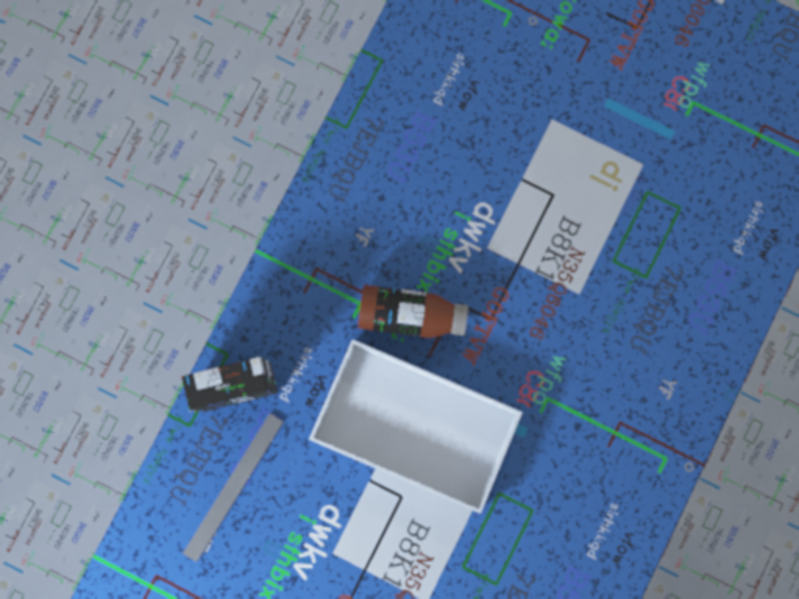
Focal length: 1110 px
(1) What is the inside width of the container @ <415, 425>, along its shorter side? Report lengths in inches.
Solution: about 4 inches
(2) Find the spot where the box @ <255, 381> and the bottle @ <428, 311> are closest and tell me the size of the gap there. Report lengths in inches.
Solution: about 4 inches
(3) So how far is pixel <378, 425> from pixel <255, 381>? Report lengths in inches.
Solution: about 6 inches
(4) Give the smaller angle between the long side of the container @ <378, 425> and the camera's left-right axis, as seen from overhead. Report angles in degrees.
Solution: about 23 degrees
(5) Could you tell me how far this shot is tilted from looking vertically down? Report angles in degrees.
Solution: about 6 degrees
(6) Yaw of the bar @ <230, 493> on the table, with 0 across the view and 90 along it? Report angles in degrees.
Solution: about 59 degrees
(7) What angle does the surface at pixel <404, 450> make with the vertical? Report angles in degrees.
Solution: about 90 degrees
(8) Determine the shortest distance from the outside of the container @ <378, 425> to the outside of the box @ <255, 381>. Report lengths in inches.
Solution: about 2 inches
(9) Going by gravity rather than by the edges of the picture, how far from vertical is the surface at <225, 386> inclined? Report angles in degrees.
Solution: about 90 degrees
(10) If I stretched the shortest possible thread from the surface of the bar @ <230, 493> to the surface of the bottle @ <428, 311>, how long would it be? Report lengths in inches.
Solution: about 5 inches
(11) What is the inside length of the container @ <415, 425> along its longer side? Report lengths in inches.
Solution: about 7 inches
